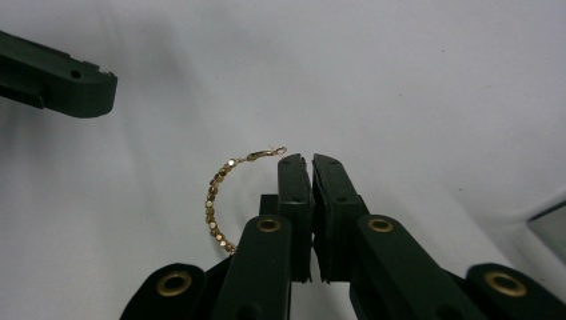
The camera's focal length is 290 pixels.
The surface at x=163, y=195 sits 14 centimeters from the camera.
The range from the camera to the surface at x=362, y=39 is 19 centimeters.
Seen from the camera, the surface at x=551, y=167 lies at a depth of 14 centimeters.
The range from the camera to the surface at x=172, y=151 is 15 centimeters.
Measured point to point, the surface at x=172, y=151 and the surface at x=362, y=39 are 14 centimeters apart.
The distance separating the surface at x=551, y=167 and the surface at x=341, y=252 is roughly 13 centimeters.
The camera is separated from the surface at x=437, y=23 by 19 centimeters.
